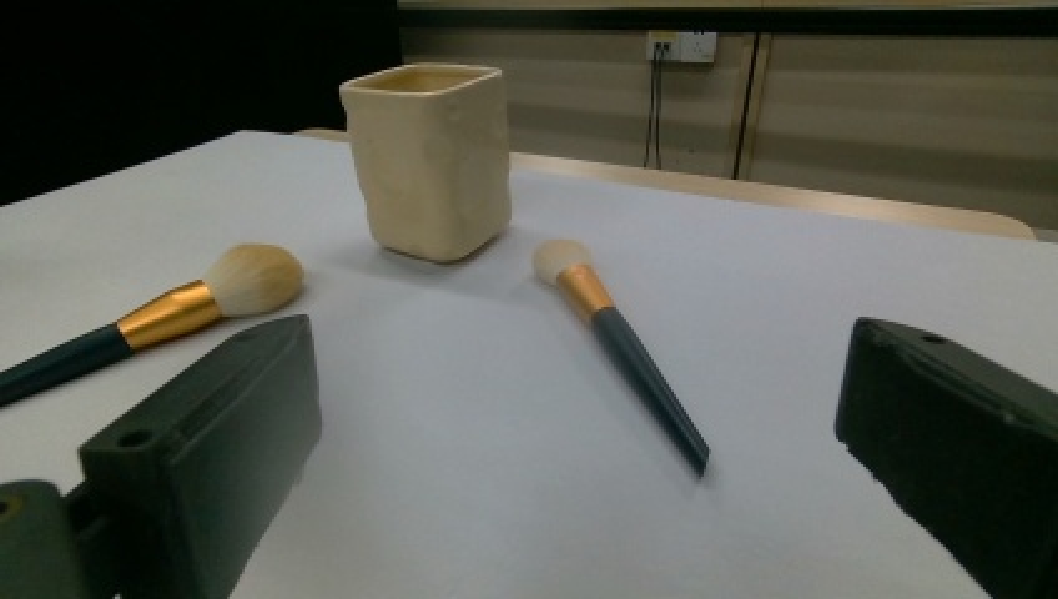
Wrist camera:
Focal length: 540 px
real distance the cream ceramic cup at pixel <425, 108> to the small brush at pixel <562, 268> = 0.116 m
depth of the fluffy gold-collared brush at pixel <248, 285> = 0.301 m
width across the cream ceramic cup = 0.096 m
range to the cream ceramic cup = 0.293 m
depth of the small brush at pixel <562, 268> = 0.314 m
